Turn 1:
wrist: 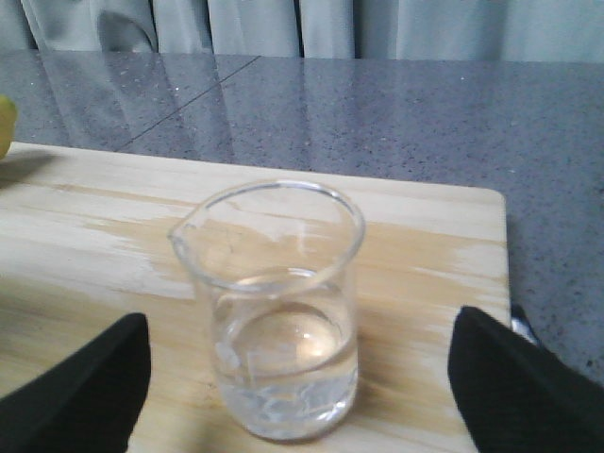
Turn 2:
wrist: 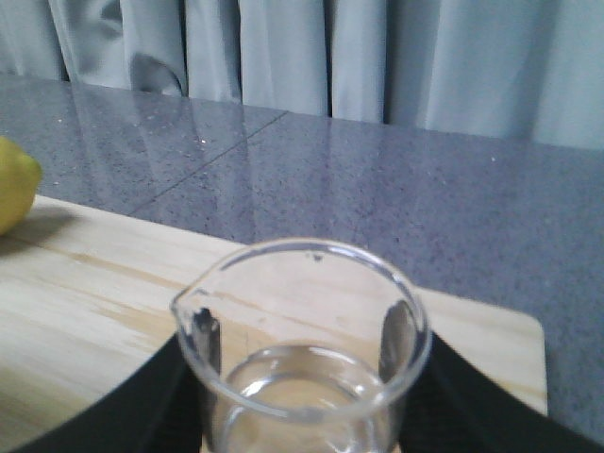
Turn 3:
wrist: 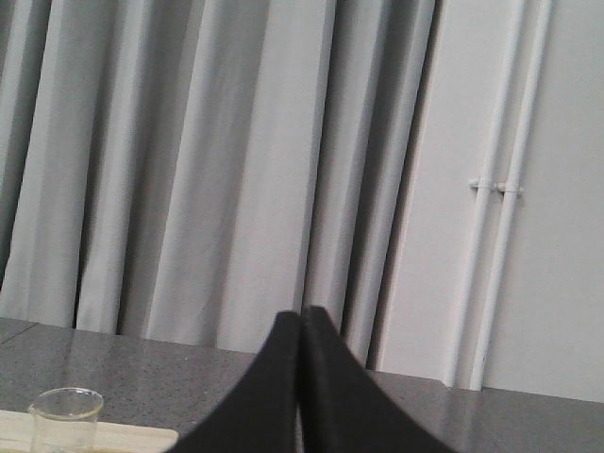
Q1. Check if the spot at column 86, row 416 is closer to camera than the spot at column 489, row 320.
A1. Yes

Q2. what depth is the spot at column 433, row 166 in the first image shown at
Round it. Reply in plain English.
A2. The camera is 31 cm from the spot at column 433, row 166 in the first image shown.

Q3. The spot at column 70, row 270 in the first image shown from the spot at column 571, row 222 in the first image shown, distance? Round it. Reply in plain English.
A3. Best guess: 25 cm.

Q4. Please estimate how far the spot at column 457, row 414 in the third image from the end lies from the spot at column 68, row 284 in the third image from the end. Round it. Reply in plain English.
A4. They're about 16 cm apart.

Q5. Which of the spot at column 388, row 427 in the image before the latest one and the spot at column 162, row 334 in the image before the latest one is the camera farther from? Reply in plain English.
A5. Farther: the spot at column 162, row 334 in the image before the latest one

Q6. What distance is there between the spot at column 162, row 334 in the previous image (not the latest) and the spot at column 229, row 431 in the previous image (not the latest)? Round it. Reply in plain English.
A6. Estimated: 14 cm.

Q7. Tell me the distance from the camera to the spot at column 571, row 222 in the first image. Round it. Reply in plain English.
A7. 24 cm.

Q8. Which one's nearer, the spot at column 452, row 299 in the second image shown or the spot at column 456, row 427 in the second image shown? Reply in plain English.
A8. That's the spot at column 456, row 427 in the second image shown.

